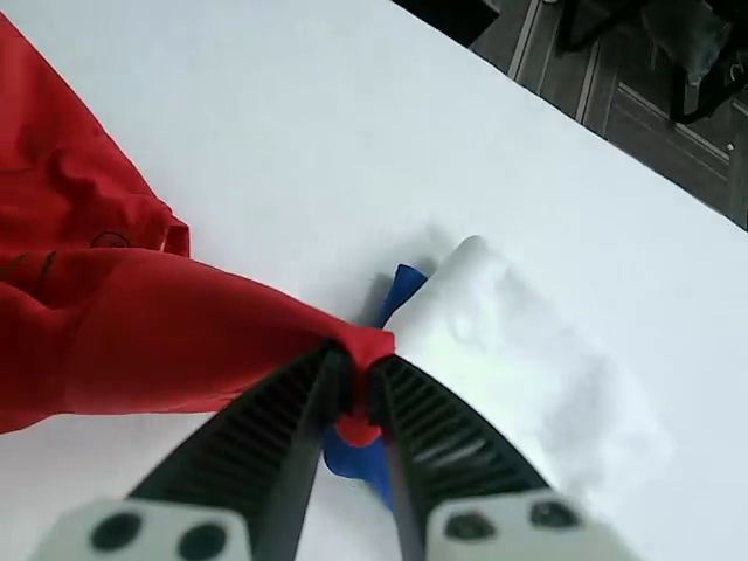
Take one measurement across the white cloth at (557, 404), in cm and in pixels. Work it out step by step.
Physical size ~ 16.1 cm
Edge pixels: (426, 283), (641, 481)
Size in pixels = sqrt((641 - 426)**2 + (481 - 283)**2) = 292 px
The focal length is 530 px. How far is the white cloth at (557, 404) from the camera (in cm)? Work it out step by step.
Distance from the camera = focal length * physical size / size in pixels = 530 * 16.1 / 292 = 29.2 cm
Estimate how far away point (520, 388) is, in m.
0.278
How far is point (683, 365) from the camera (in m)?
0.391
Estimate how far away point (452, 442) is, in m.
0.097
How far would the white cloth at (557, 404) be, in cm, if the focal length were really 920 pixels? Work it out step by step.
Distance from the camera = focal length * physical size / size in pixels = 920 * 16.1 / 292 = 50.7 cm
